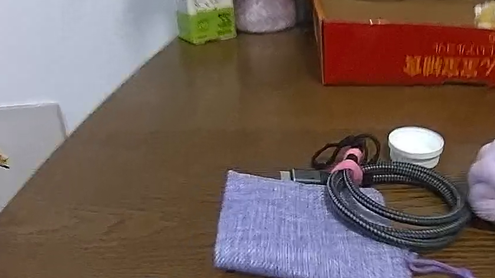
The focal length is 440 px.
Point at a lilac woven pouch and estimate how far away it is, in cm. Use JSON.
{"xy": [278, 229], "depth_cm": 23.8}
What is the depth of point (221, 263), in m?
0.226
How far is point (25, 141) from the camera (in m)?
0.936
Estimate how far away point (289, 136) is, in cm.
37.4
